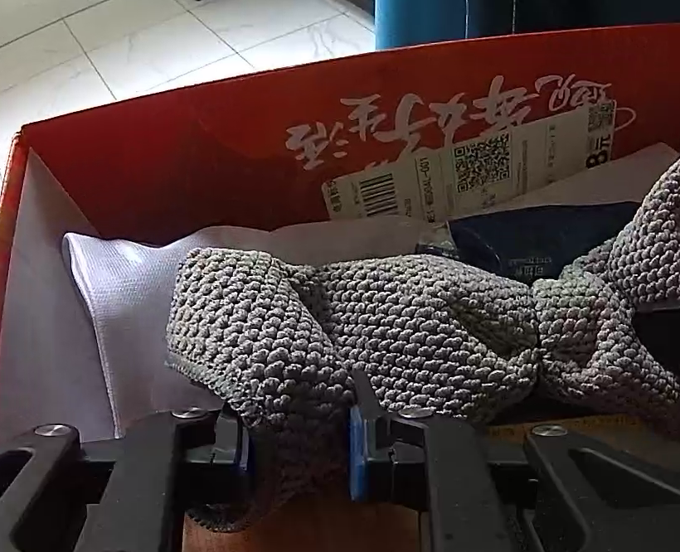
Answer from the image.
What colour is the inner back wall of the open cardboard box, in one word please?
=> Red
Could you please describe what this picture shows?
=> A black two-fingered gripper is positioned around a grey knitted item in an open box, with a dark packet, some pale material and a printed label nearby.
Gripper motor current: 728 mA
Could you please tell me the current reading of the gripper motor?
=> 728 mA
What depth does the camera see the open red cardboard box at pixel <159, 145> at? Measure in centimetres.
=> 20.6 cm.
